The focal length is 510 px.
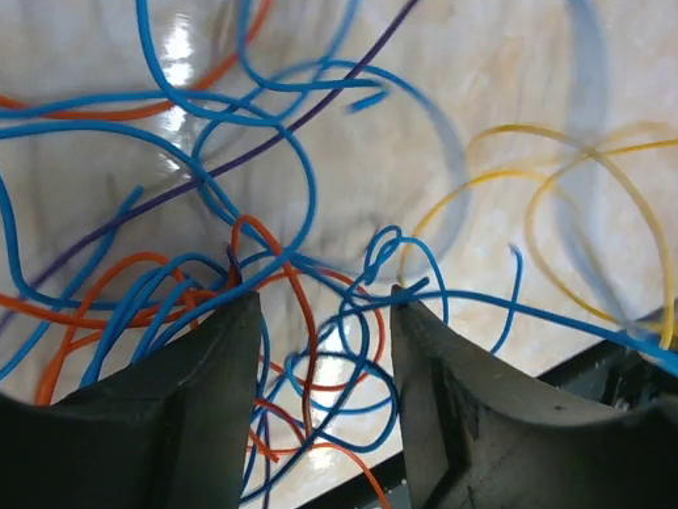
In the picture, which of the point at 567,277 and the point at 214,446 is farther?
the point at 567,277

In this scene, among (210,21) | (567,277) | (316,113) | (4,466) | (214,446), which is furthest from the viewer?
(567,277)

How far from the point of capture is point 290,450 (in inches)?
7.66

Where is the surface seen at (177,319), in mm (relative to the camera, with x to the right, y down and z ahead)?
(-42, 17, 131)

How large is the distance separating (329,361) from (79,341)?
0.091 m

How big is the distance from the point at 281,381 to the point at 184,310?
0.054 metres

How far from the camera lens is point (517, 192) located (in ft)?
0.758

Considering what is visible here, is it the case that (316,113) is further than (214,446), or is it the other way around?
(316,113)

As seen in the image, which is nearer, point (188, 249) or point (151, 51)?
point (151, 51)

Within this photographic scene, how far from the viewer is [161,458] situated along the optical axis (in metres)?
0.064

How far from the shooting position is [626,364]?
0.410 m

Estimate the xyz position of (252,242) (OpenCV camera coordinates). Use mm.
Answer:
(-25, -4, 148)

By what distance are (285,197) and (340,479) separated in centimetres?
13.6

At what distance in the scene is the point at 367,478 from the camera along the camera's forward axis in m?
0.240

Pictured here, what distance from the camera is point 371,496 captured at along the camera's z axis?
245 millimetres

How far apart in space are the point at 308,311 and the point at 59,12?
9.9cm

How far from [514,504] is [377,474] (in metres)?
0.200

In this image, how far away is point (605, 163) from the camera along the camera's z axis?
27.7cm

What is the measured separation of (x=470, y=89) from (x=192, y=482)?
15.9 cm

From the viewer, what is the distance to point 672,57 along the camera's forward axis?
0.932 ft

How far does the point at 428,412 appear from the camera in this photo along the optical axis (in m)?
0.092

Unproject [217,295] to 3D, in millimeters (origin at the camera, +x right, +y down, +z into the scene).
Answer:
(-33, 11, 136)

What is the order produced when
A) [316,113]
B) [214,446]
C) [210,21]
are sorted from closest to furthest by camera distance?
[214,446] < [210,21] < [316,113]
